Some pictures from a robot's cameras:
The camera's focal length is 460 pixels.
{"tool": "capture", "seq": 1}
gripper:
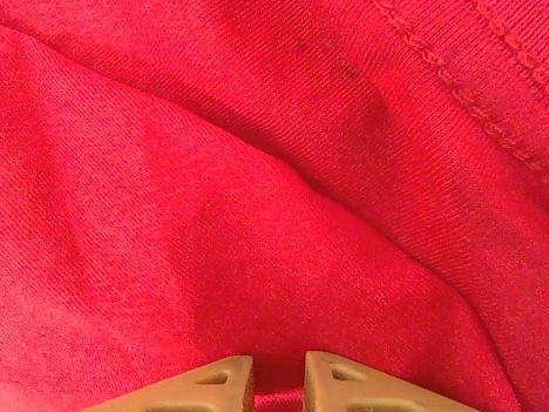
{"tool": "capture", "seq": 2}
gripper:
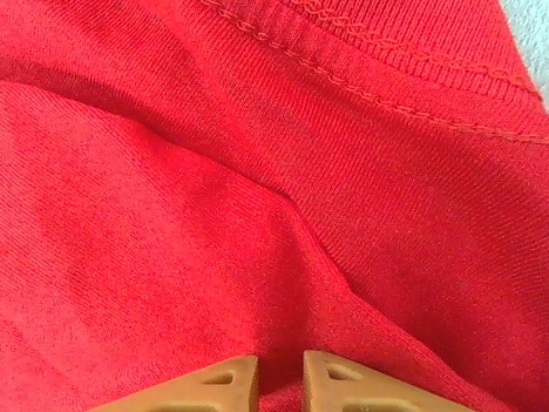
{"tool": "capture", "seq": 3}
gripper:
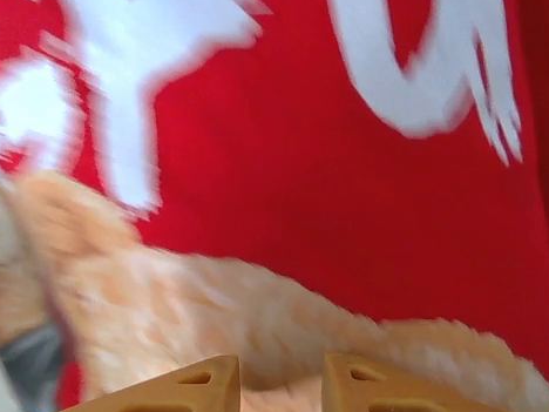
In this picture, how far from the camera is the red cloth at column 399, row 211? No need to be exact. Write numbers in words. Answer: eight centimetres
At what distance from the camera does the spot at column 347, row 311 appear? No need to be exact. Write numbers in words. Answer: nine centimetres
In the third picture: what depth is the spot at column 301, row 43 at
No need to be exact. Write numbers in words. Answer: eight centimetres
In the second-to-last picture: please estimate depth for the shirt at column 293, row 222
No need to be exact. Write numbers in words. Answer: nine centimetres
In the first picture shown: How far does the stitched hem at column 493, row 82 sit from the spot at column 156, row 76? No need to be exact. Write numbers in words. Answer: six centimetres
